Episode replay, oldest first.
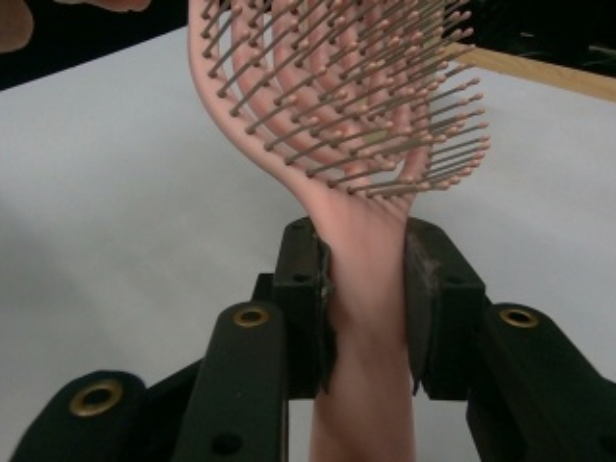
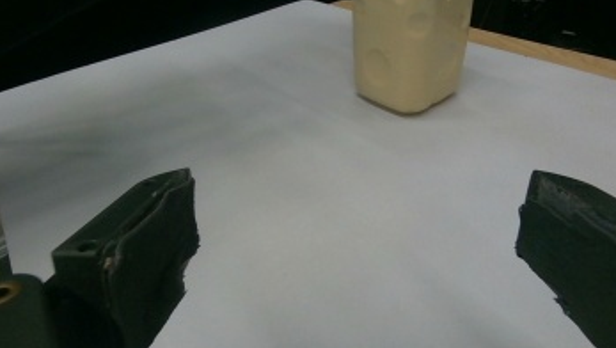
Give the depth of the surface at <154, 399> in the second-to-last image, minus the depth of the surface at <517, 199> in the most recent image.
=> -18.9 cm
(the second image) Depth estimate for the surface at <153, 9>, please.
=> 75.2 cm
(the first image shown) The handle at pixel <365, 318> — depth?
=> 8.7 cm
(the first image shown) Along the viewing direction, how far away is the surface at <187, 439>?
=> 4.6 cm
